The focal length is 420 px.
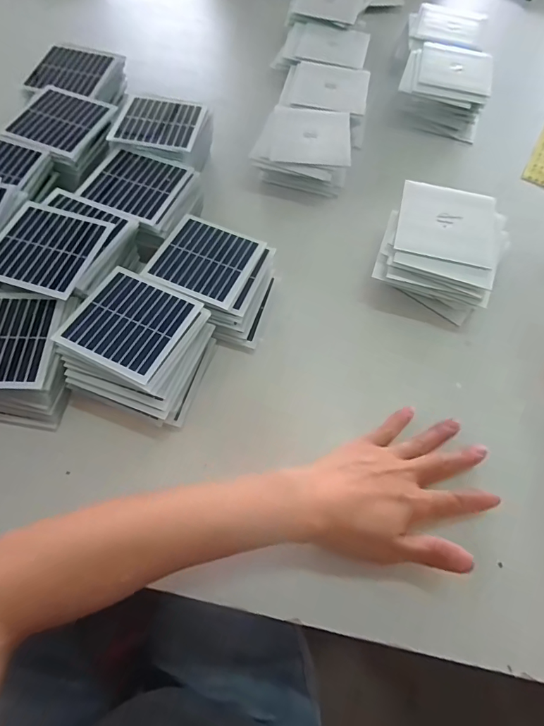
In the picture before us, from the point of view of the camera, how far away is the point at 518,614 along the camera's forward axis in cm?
30.6

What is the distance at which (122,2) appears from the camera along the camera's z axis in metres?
0.686

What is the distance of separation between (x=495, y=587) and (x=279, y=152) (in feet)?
1.484

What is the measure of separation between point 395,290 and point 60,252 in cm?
34.3

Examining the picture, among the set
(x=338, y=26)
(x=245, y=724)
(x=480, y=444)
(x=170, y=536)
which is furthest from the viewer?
(x=338, y=26)

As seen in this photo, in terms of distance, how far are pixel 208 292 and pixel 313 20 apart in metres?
0.472

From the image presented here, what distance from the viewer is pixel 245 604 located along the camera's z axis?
0.981 ft

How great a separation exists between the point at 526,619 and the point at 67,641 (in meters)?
0.463

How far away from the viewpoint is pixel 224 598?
0.300 meters

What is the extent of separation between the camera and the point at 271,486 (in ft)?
0.909

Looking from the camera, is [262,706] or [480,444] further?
[262,706]

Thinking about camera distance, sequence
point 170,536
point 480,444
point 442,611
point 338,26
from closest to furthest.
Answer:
point 170,536
point 442,611
point 480,444
point 338,26

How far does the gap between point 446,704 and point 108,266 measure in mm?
983

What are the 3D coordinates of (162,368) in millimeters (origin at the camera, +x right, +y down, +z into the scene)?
(-88, 5, 335)

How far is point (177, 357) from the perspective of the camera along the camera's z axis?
0.346 m

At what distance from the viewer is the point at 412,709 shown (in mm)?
823

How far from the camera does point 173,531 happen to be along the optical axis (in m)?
0.256

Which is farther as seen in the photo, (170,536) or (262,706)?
(262,706)

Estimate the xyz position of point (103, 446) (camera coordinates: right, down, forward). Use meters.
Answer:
(-0.139, 0.069, 0.346)

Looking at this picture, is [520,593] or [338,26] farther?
[338,26]

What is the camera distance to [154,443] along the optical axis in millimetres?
344

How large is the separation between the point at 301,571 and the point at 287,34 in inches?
26.60

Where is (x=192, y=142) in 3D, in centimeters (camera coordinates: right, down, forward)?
(-8.7, -23.9, 45.4)
